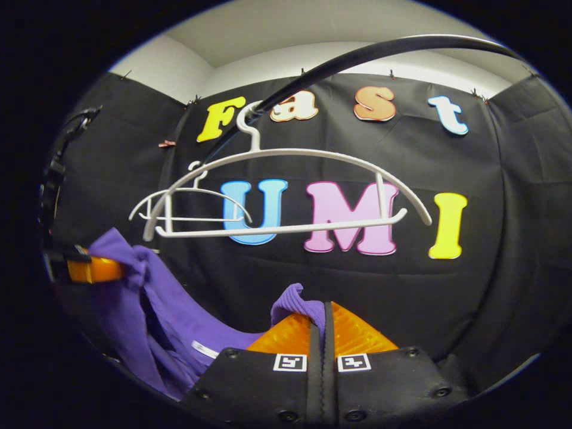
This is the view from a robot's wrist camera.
Prompt: Does pixel (359, 81) sit beyond the 50 cm mark from the camera? (yes/no)
Response: yes

Prompt: Report the point-to-point distance between pixel (388, 250) and pixel (359, 81). A rough figure will do.
Response: about 91 cm

Prompt: What's the distance to pixel (376, 256) from the camera position? A rough figure will do.
Response: about 60 cm

Prompt: Need depth of pixel (185, 211) from the camera. A rough figure will do.
Response: about 93 cm

Prompt: Which is closer to where the photo was taken from, pixel (388, 250) or pixel (267, 307)?
Response: pixel (388, 250)

Prompt: I want to know how far pixel (407, 114) is from pixel (363, 349). A rough figure will do.
Response: about 92 cm

